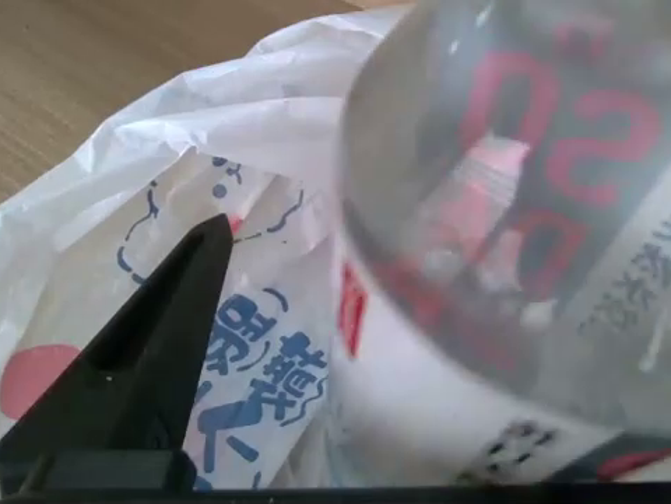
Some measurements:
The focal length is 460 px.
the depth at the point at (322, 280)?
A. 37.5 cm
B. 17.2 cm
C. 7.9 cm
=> B
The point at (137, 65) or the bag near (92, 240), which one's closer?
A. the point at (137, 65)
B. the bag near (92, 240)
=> B
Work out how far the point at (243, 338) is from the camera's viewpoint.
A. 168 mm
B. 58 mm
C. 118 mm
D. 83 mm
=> A
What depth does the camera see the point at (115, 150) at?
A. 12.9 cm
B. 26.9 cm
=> A
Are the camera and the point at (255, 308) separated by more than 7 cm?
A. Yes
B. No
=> A
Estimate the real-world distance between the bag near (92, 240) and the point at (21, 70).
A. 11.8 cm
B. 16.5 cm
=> B
